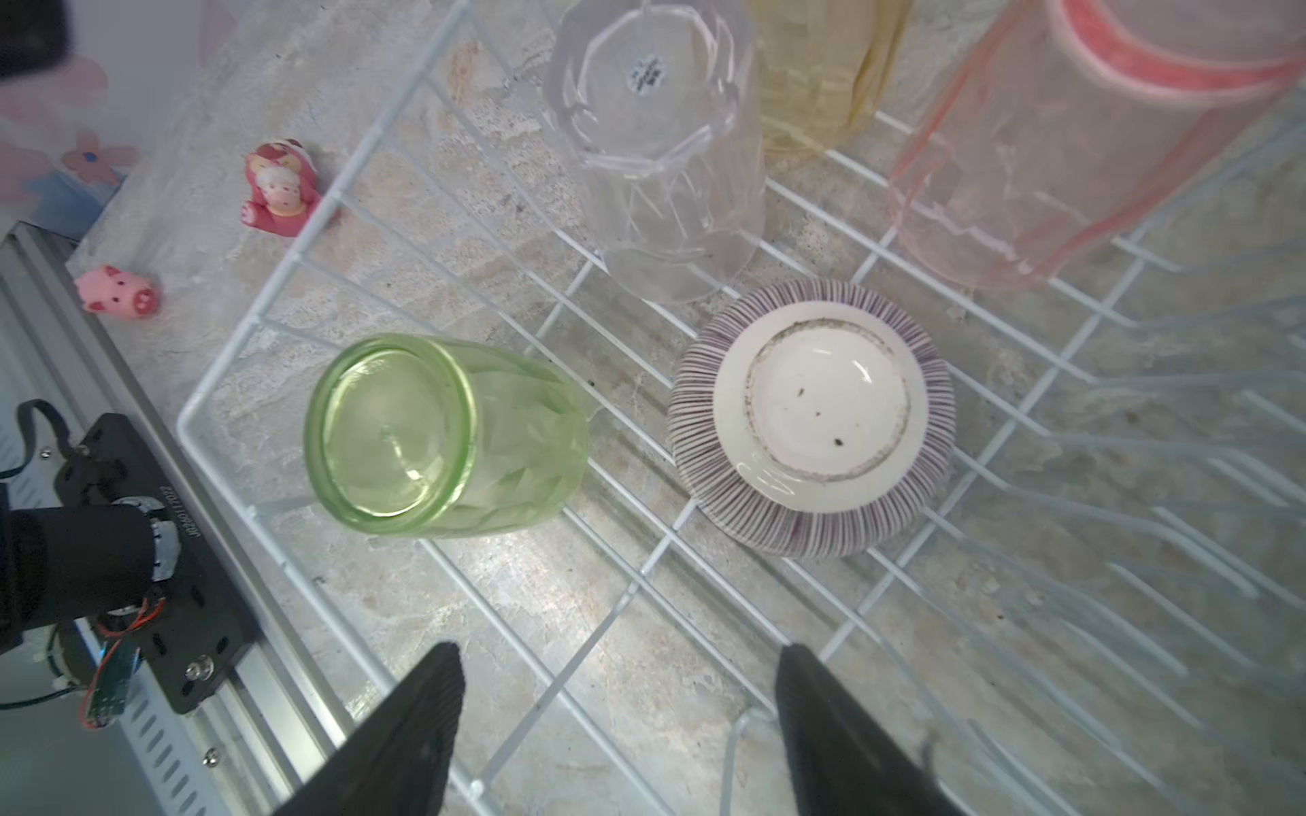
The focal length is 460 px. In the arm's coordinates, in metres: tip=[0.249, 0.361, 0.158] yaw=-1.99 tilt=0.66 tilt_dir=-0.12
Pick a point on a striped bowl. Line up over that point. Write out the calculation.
Striped bowl: pixel (813, 423)
Spot straight below the gripper: (677, 558)
Error right in the image ≈ 0.053 m
Error up in the image ≈ 0.052 m
Image right, in the arm's axes = (cos(yaw), sin(yaw)) = (cos(-1.99), sin(-1.99)) = (-0.407, -0.913)
Image up, in the arm's axes = (-sin(yaw), cos(yaw)) = (0.913, -0.407)
Move = error right × image right + error up × image up = 0.053 × (-0.407, -0.913) + 0.052 × (0.913, -0.407) = (0.026, -0.070) m
New position = tip + move = (0.249, 0.361) + (0.026, -0.070) = (0.275, 0.291) m
Distance to move = √(0.026² + (-0.070)²) = 0.075 m
Lined up already (within 0.02 m)? 0.075 ≥ 0.02, so no
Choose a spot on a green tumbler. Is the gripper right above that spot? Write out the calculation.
Green tumbler: pixel (439, 435)
Spot straight below the gripper: (677, 558)
Error right in the image ≈ -0.063 m
Error up in the image ≈ 0.050 m
Image right, in the arm's axes = (cos(yaw), sin(yaw)) = (cos(-1.99), sin(-1.99)) = (-0.407, -0.913)
Image up, in the arm's axes = (-sin(yaw), cos(yaw)) = (0.913, -0.407)
Move = error right × image right + error up × image up = -0.063 × (-0.407, -0.913) + 0.050 × (0.913, -0.407) = (0.071, 0.037) m
New position = tip + move = (0.249, 0.361) + (0.071, 0.037) = (0.320, 0.398) m
Distance to move = √(0.071² + 0.037²) = 0.080 m
Lined up (within 0.02 m)? 0.080 ≥ 0.02, so no
